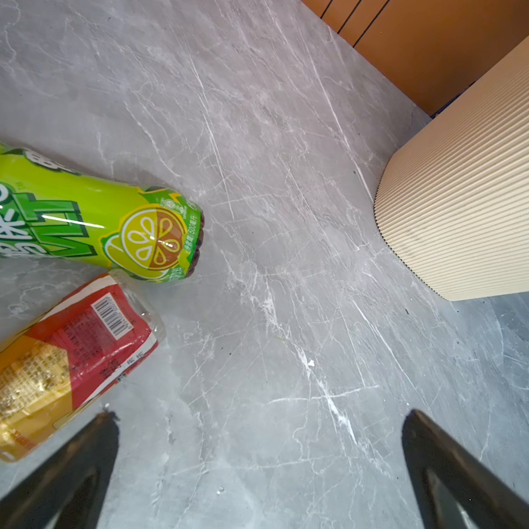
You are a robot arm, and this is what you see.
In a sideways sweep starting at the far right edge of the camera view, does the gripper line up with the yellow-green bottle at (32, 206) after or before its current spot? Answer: After.
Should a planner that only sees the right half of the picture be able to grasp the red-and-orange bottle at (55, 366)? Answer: No.
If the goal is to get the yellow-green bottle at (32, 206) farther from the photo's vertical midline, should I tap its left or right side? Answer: Right.
